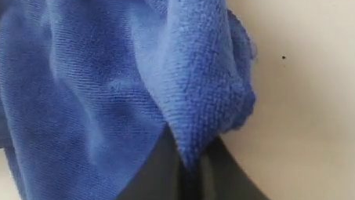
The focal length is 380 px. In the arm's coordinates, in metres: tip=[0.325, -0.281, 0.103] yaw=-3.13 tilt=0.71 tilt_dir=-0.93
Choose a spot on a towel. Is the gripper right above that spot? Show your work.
Towel: at (92, 56)
Going straight down, the gripper lands at: (257, 141)
Error right in the picture ~ -0.060 m
Error up in the picture ~ 0.038 m
Picture right, in the arm's axes = (cos(yaw), sin(yaw)) = (cos(-3.13), sin(-3.13)) = (-1.000, -0.012)
Picture up, in the arm's axes = (-sin(yaw), cos(yaw)) = (0.012, -1.000)
Move = error right * picture right + error up * picture up = -0.060 * (-1.000, -0.012) + 0.038 * (0.012, -1.000) = (0.060, -0.037) m
Goal = tip + move = (0.325, -0.281) + (0.060, -0.037) = (0.385, -0.318) m
Length of the move = sqrt(0.060**2 + (-0.037)**2) = 0.070 m
Lined up (within 0.02 m)? 0.070 >= 0.02, so no
